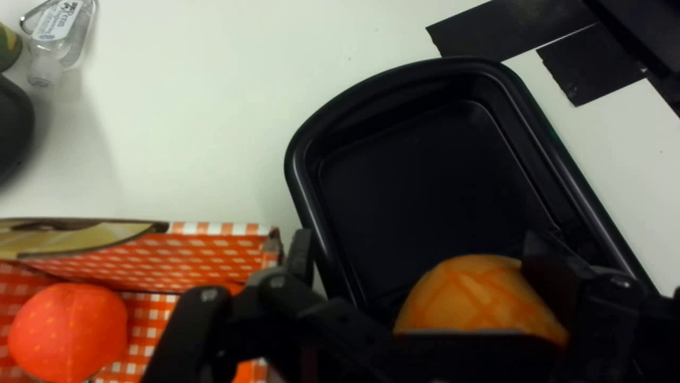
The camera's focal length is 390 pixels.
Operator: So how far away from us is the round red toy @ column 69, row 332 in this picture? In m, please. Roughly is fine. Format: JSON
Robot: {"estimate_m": 0.21}
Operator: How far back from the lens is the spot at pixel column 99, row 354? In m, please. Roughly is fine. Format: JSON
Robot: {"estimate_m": 0.22}
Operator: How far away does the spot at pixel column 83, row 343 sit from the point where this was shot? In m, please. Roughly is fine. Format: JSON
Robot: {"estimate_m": 0.21}
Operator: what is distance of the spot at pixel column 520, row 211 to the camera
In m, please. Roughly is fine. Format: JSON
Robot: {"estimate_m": 0.24}
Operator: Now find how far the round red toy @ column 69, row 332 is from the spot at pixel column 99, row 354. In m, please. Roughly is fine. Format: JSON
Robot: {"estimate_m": 0.02}
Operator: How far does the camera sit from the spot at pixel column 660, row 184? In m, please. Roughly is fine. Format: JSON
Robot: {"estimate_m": 0.23}
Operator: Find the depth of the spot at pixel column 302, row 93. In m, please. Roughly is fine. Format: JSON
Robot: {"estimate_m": 0.29}
